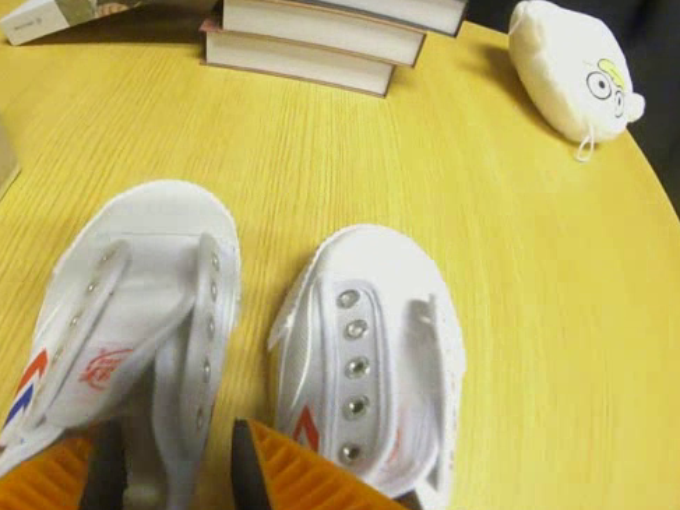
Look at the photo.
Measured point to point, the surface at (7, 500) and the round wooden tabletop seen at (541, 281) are 32 centimeters apart.
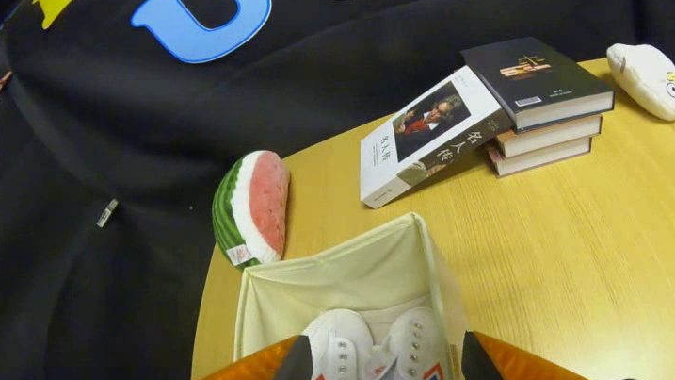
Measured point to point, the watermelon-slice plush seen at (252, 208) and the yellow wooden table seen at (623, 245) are 59 centimeters apart.
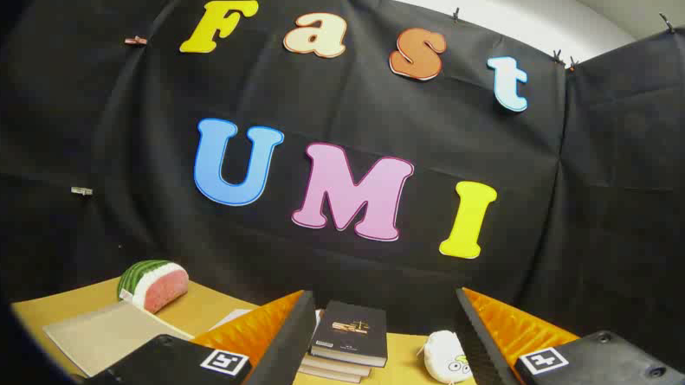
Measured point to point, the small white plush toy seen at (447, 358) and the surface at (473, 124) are 90 centimeters apart.
